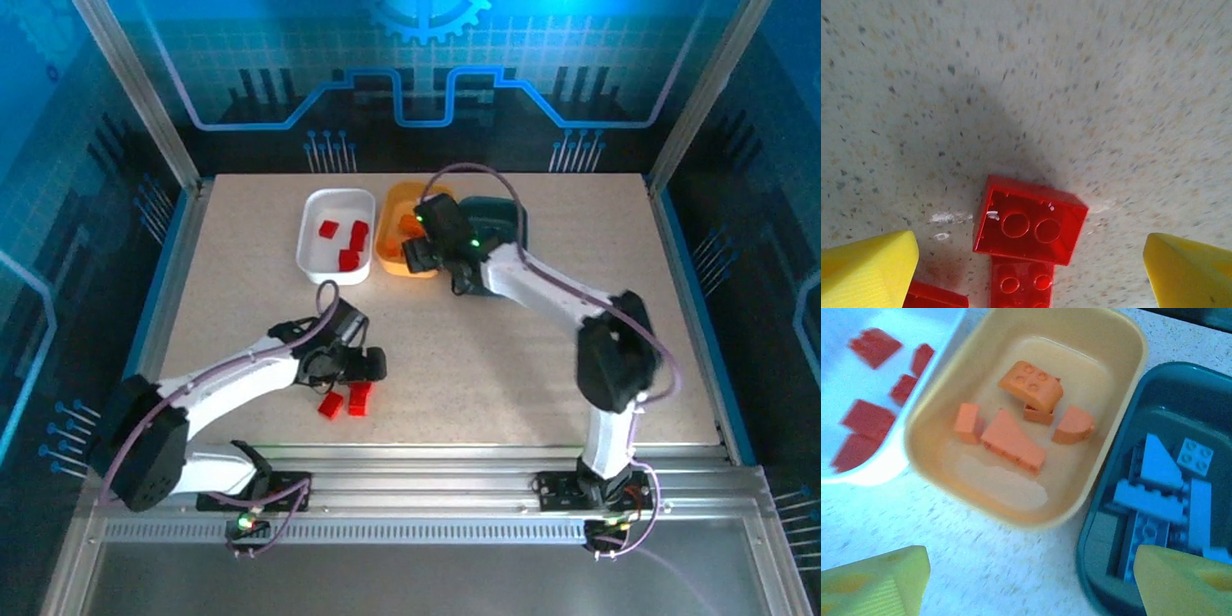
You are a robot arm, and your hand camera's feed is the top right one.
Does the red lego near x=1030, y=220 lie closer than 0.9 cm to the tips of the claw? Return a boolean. false
